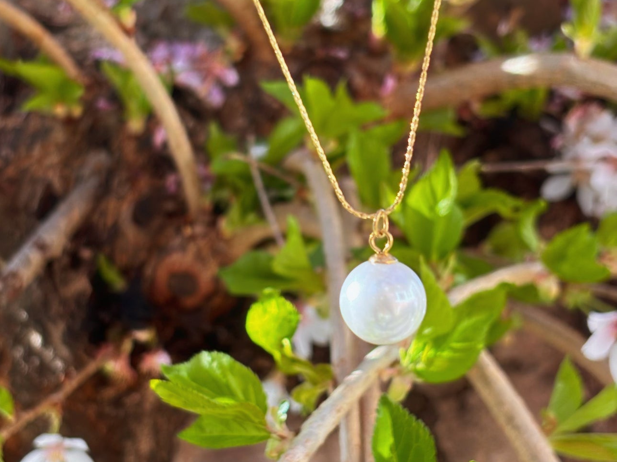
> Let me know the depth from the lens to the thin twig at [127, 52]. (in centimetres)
21.4
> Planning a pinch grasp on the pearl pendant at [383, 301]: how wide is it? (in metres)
0.013
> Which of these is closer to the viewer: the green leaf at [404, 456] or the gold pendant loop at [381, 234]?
green leaf
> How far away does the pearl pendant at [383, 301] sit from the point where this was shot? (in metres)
0.155
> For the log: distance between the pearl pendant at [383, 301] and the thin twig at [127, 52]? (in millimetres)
86
